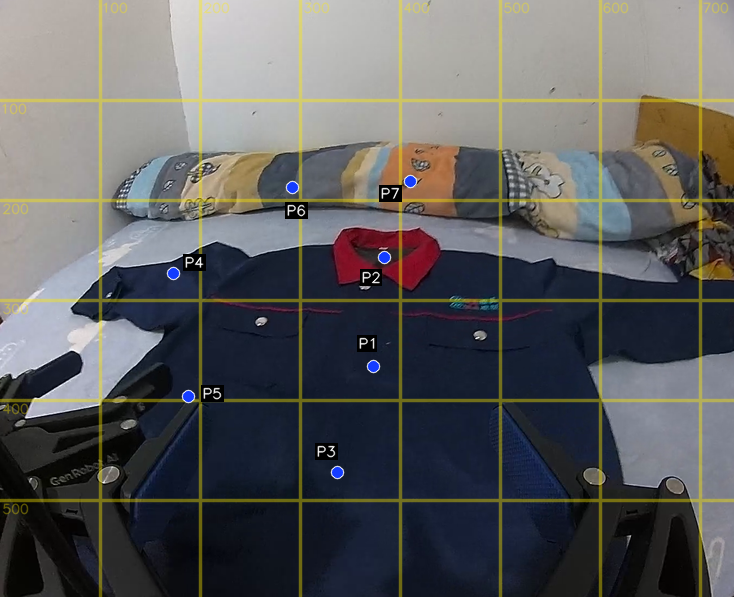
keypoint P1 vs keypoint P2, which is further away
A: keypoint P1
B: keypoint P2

B

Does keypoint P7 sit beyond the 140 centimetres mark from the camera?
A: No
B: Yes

A

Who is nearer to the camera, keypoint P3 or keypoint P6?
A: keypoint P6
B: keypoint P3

B

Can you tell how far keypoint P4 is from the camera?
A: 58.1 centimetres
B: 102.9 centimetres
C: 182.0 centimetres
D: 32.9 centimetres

A

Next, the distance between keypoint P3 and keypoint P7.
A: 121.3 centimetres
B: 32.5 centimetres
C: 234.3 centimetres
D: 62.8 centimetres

D

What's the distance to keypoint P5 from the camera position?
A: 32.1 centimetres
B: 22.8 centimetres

A

